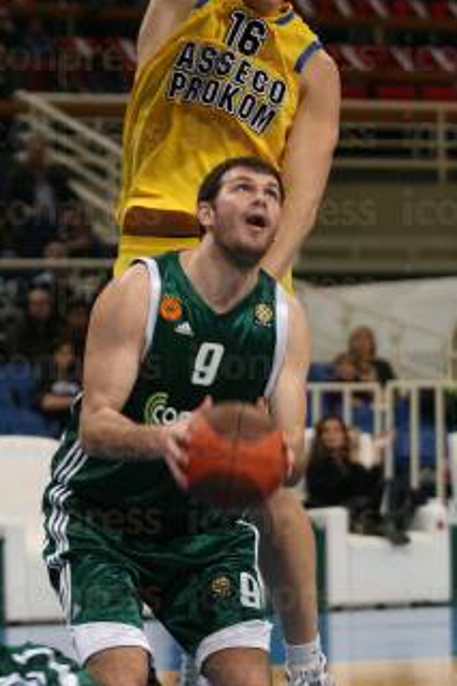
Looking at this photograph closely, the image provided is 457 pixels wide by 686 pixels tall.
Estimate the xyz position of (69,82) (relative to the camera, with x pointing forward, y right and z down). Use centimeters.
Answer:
(2232, -157, -259)

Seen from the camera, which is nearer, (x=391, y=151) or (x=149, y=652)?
(x=149, y=652)

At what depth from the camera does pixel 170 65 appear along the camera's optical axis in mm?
6642

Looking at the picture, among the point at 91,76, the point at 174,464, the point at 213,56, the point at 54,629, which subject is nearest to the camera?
the point at 174,464

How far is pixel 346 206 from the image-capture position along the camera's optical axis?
73.5ft

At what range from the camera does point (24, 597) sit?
14.6 m

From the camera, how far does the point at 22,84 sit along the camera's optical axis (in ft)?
72.3

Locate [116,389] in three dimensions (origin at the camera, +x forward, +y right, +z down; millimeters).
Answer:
(5873, -291, 120)

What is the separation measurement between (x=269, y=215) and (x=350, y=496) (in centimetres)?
1003

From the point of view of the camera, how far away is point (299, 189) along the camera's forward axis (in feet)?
22.0

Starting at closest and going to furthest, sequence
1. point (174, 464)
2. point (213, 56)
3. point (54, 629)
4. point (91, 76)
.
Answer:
1. point (174, 464)
2. point (213, 56)
3. point (54, 629)
4. point (91, 76)

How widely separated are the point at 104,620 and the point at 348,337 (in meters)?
12.6

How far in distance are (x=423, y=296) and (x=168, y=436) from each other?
44.6 feet

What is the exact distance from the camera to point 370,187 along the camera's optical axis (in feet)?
74.5

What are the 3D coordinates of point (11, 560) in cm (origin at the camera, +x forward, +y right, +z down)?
(1461, -141, 142)

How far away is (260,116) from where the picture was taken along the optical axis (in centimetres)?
665

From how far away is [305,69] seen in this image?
6738 mm

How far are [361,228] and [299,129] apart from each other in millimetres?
15714

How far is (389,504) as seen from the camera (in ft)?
52.5

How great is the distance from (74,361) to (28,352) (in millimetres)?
566

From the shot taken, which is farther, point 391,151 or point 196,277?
point 391,151

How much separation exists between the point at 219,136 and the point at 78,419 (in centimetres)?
100

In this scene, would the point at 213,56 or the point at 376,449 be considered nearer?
the point at 213,56
